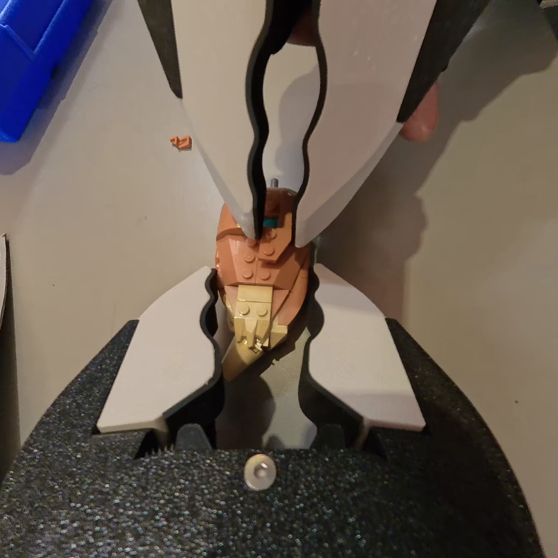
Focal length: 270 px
> How much is the distance from the spot at pixel (330, 256) to the spot at pixel (1, 467)? Report lengths in millimetres.
Looks like 218 millimetres.
> Depth reading at the spot at pixel (528, 26)? Report lengths in millimetres.
Looks like 198 millimetres.
> what is distance of the spot at pixel (1, 467) to the camera
Report lengths in millimetres.
The spot at pixel (1, 467) sits about 137 millimetres away.
> If you measured from the camera, would the spot at pixel (330, 256) or the spot at pixel (214, 32) be closer?
the spot at pixel (214, 32)
> Find the depth of the spot at pixel (307, 101). Report lengths in millimetres.
I'd estimate 198 millimetres.
> In this picture, how far from the camera is the spot at pixel (350, 160)? Report lengths in millimetres.
The depth is 87 millimetres.
